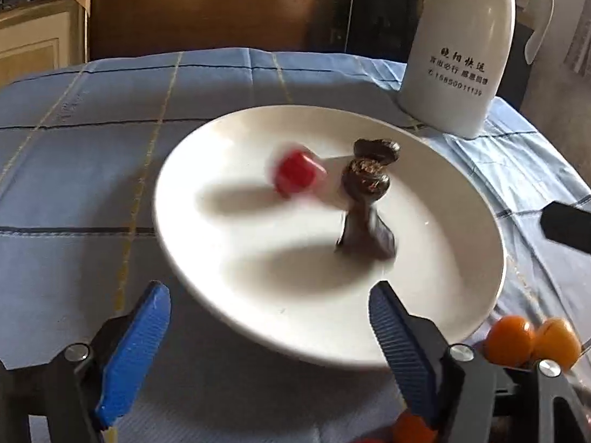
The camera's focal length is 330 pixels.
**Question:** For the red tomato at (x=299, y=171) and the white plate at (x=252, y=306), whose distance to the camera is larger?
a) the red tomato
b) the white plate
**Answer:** a

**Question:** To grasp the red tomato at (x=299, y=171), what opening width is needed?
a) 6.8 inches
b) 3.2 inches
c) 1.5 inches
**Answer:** c

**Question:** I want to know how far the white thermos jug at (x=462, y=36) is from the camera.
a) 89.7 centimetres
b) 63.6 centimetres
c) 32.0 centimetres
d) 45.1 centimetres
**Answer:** c

